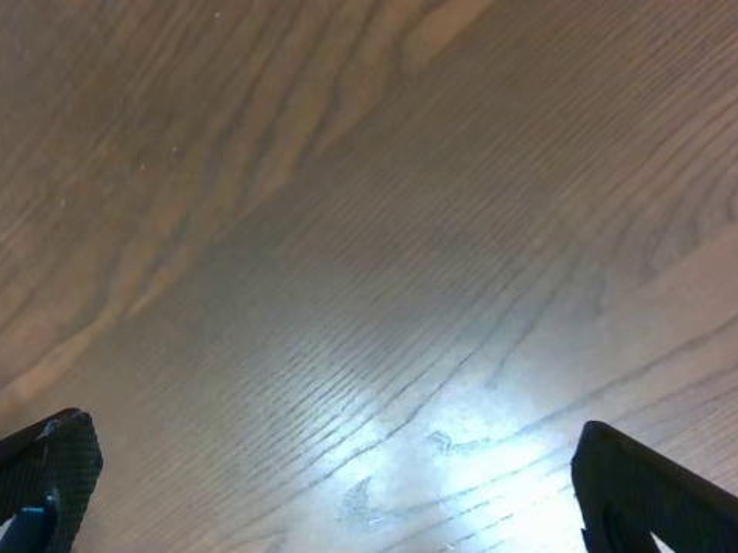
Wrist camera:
Operator: How far into the scene is the point at (x=723, y=37), counting from the camera?
Robot: 27.6 cm
Operator: What's the z-distance of the point at (x=262, y=243) from the camera?
Robot: 29.5 cm
Operator: So how much further back is the point at (x=474, y=513) than the point at (x=692, y=500), then?
Robot: 27.3 cm
Operator: How far is the point at (x=500, y=160) from where the picture was taken?
Robot: 28.7 cm
Operator: Can you see whether the point at (x=16, y=74) or the point at (x=322, y=523) is farther from the camera?
Robot: the point at (x=322, y=523)
Operator: Please give distance of the point at (x=322, y=523) from the point at (x=692, y=500).
Robot: 31.6 cm
